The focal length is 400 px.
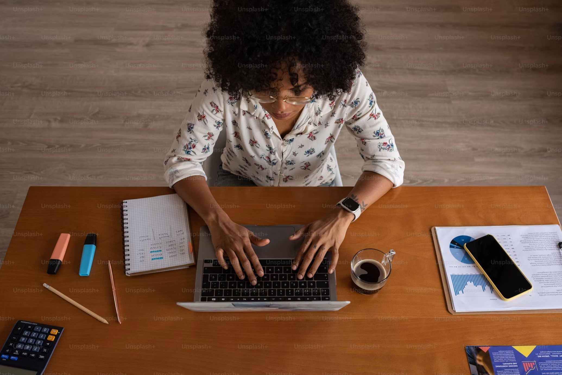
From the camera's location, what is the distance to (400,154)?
2475 mm

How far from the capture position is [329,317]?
1.06 meters

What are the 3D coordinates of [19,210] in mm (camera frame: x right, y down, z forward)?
(-1465, 128, 2242)

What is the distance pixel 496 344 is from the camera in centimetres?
102

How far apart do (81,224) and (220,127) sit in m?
0.54

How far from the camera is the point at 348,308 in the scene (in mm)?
1071

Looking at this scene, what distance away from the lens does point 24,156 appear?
2451 mm

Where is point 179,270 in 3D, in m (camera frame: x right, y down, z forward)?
(-0.29, 0.24, 1.15)

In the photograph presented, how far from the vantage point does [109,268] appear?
1145 mm

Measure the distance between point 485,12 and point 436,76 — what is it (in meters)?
0.83

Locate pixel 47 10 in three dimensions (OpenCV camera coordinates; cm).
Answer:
(-185, -140, 317)

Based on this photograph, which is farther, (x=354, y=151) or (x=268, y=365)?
(x=354, y=151)

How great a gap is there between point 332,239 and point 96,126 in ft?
6.66

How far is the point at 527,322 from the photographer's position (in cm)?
105

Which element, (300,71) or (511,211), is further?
(511,211)

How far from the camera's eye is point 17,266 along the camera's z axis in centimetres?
115

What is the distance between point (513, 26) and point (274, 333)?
3130 mm

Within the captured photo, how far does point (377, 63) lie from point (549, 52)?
4.16ft

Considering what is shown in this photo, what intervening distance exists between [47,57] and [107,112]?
747mm

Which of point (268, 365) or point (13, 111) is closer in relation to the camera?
point (268, 365)

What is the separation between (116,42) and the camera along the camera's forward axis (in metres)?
2.98

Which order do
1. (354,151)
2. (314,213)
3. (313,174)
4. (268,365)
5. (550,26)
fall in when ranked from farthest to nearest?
(550,26) → (354,151) → (313,174) → (314,213) → (268,365)

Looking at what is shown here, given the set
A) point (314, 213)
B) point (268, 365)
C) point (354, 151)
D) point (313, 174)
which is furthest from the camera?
point (354, 151)
